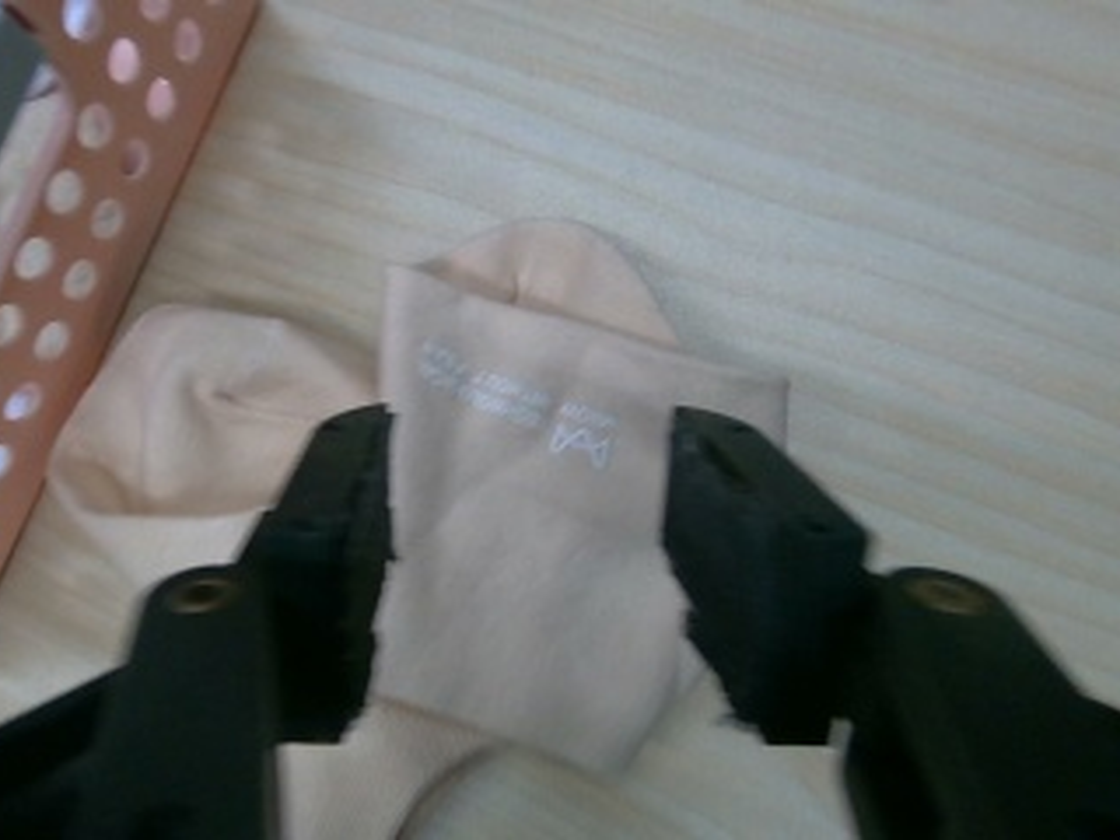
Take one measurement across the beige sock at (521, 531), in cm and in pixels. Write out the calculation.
Actual size ≈ 10.7 cm
Edge pixels: (455, 716), (619, 261)
Apparent size = √((619 − 455)² + (716 − 261)²) = 484 px
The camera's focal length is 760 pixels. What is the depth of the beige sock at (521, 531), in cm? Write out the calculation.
Depth = focal length × actual size / apparent size = 760 × 10.7 / 484 = 16.8 cm
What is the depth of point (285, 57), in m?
0.195
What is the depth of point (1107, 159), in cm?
16.7
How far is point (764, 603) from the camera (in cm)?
7.2
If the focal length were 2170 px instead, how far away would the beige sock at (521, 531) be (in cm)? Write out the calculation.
Depth = focal length × actual size / apparent size = 2170 × 10.7 / 484 = 48.0 cm
